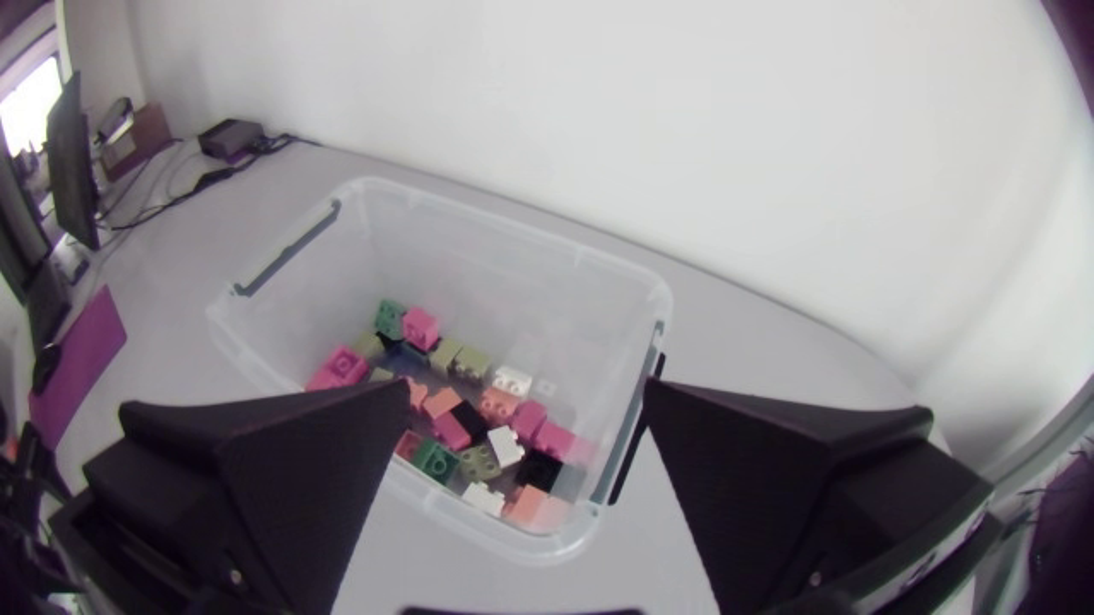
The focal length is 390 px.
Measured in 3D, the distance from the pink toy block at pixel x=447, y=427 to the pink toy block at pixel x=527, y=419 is 0.070 metres.
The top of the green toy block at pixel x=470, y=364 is 0.032 metres above the table.
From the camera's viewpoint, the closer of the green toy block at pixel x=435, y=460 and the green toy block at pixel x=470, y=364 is the green toy block at pixel x=435, y=460.
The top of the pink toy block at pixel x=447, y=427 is 0.035 metres above the table.
